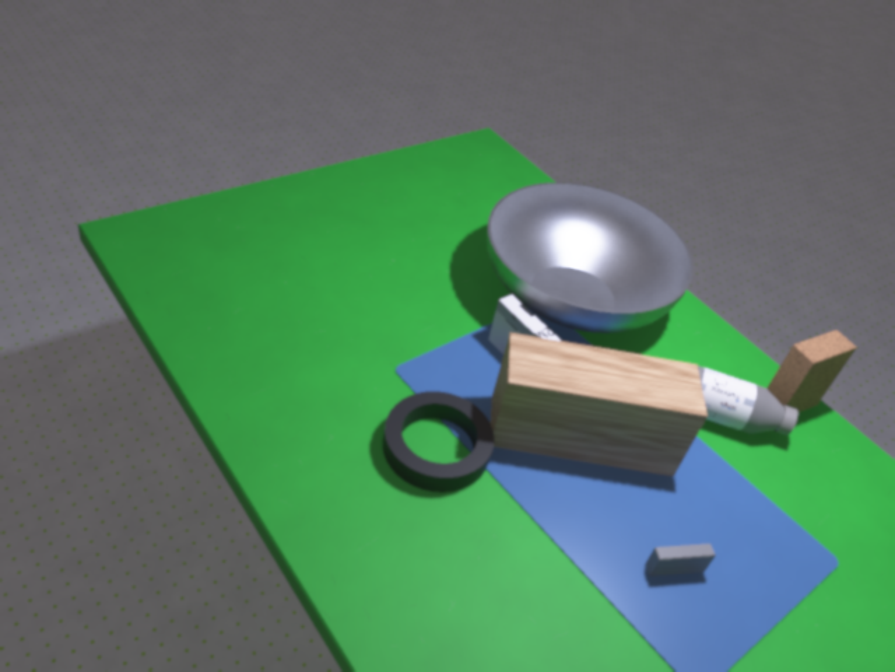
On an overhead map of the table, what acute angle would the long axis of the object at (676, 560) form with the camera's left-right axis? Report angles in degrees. 10
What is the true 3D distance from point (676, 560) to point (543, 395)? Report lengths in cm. 19
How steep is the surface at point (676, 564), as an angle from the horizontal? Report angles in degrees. 89
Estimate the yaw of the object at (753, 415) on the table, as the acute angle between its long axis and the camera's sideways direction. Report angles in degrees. 18
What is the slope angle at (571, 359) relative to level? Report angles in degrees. 0
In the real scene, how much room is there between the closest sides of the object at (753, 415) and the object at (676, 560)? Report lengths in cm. 17
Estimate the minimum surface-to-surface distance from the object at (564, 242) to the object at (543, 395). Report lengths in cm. 7
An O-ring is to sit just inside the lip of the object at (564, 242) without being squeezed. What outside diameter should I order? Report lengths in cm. 24
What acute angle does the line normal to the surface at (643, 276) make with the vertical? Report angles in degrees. 39
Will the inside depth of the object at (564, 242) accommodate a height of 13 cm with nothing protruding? nope
